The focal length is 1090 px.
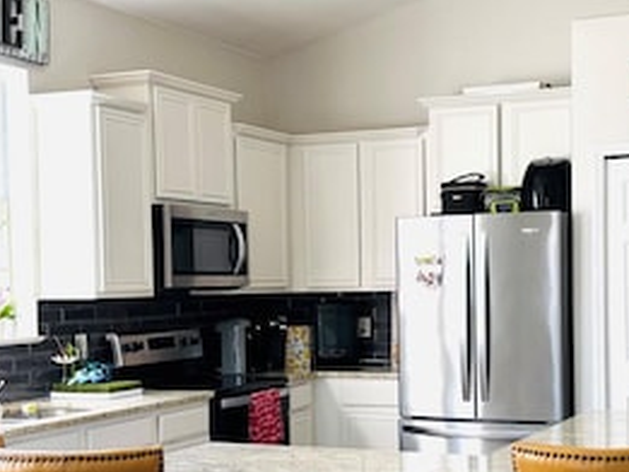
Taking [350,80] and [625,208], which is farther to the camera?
[350,80]

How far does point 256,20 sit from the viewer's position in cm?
630

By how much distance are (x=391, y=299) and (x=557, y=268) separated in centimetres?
152

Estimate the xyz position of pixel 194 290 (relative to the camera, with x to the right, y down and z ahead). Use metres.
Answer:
(-0.62, 0.29, 5.77)

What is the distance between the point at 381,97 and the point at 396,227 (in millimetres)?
1195

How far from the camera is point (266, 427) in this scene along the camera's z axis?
18.1 ft

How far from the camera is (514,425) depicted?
17.2ft

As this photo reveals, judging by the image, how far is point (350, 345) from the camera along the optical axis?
661cm

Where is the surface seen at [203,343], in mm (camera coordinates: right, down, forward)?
(-621, 610, 6217)

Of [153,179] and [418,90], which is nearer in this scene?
[153,179]

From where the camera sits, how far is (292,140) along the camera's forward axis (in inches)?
259

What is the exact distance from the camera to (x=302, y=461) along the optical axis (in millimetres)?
2981

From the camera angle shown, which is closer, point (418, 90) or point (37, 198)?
point (37, 198)

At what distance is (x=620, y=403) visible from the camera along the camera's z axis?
5.18m

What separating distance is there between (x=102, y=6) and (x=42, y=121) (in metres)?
0.82

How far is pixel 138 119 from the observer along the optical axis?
5222mm

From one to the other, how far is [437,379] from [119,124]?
1.96 metres

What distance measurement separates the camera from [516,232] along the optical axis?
5.28m

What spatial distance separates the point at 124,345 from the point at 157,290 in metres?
0.33

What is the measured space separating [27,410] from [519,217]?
243cm

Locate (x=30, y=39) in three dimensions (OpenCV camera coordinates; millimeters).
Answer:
(-1253, -865, 5032)
